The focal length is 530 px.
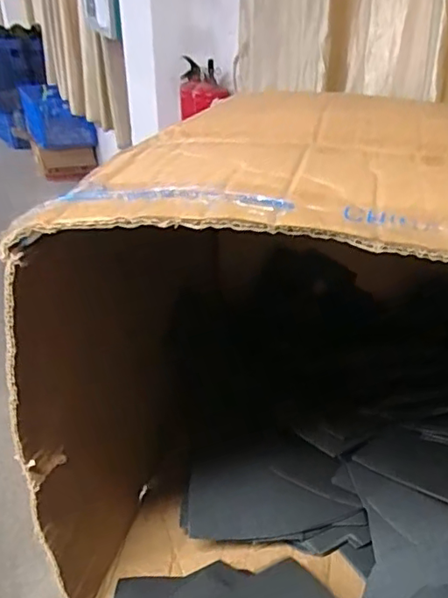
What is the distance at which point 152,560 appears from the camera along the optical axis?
57.3 cm

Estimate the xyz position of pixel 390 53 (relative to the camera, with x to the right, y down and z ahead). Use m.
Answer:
(0.372, -0.513, 1.234)

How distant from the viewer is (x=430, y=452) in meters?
0.611

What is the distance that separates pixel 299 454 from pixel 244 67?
1.518 meters

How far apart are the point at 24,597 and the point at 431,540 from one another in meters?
1.159

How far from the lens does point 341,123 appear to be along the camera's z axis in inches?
20.01

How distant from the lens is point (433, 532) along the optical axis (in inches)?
20.80

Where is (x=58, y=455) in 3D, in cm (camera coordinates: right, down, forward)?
(-13.1, 13.0, 44.2)

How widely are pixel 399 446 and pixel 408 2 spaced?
959mm

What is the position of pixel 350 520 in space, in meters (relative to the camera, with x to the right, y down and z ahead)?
(0.149, 0.263, 0.582)

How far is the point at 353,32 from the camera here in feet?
4.218

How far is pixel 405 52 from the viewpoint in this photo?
122.4 centimetres

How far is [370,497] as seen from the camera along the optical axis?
0.579 metres

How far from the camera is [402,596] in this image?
0.483 metres

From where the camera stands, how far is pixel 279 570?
1.623 feet
